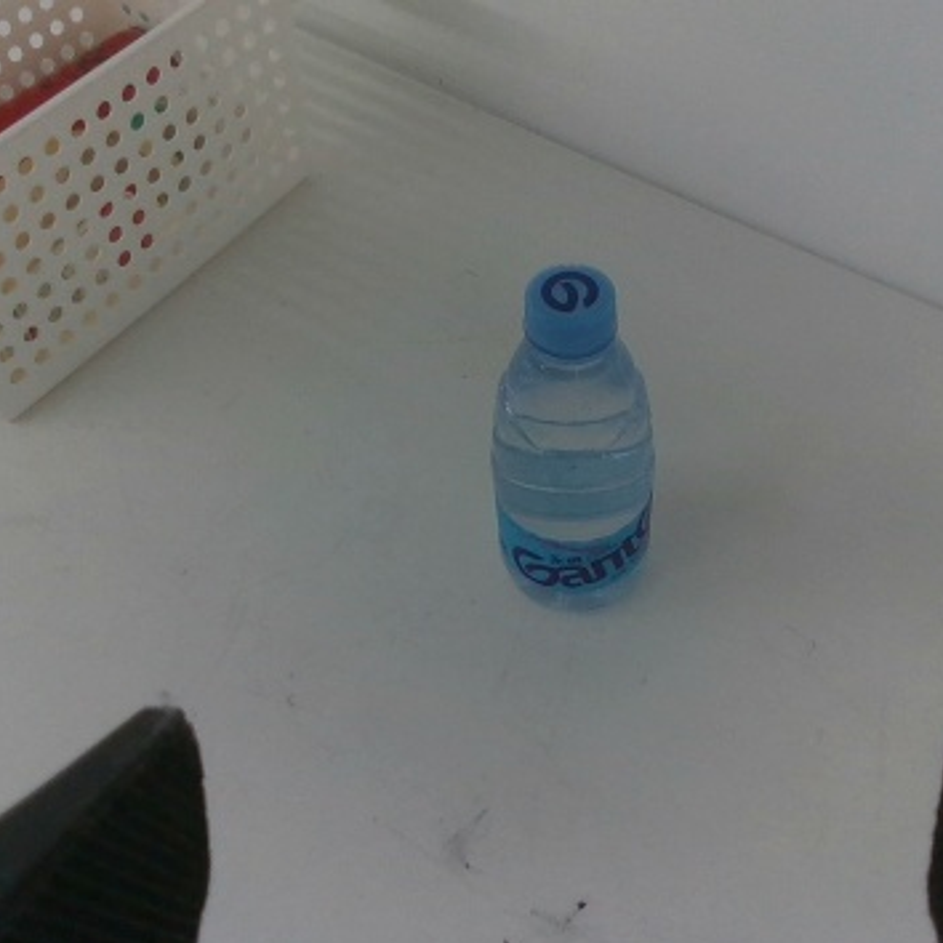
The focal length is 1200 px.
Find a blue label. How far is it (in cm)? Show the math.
Position in the image: (571, 568)
Opposite edges: (506, 551), (647, 544)
Span in the image = sqrt((647 - 506)^2 + (551 - 544)^2) = 141 px
True span: about 5.9 cm
Depth = focal length * true span / span in the image = 1200 * 5.9 / 141 = 50.2 cm
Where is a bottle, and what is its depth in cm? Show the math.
Position in the image: (571, 422)
Opposite edges: (494, 436), (651, 436)
Span in the image = 651 - 494 = 157 px
True span: about 5.9 cm
Depth = focal length * true span / span in the image = 1200 * 5.9 / 157 = 45.1 cm
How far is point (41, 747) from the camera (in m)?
0.488
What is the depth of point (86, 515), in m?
0.559
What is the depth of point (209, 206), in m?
0.643
